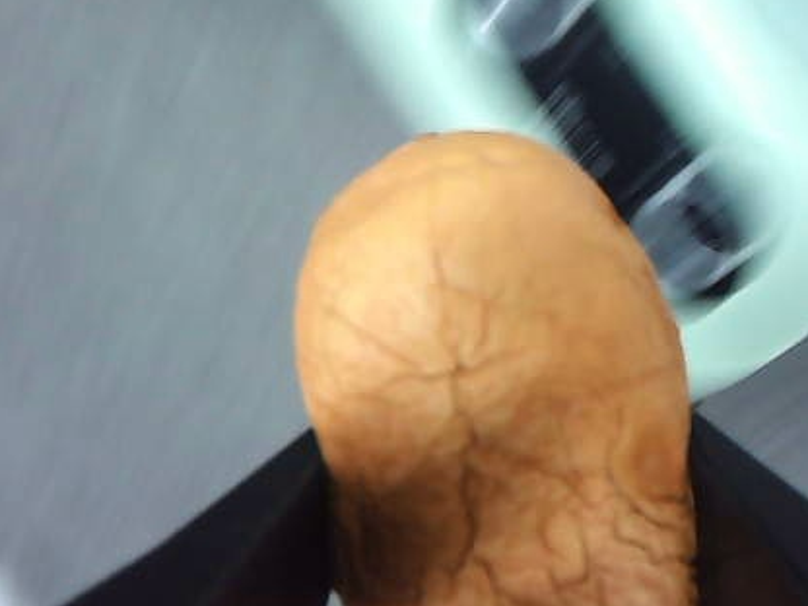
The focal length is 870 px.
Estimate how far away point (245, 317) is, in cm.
30.7
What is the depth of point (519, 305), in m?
0.104
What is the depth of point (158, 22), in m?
0.309
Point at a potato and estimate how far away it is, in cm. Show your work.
Pixel: (486, 342)
Endpoints: (319, 441), (688, 407)
Span in the image = sqrt((688 - 319)**2 + (441 - 407)**2) = 371 px
Actual span ~ 4.6 cm
Distance = focal length * actual span / span in the image = 870 * 4.6 / 371 = 10.8 cm
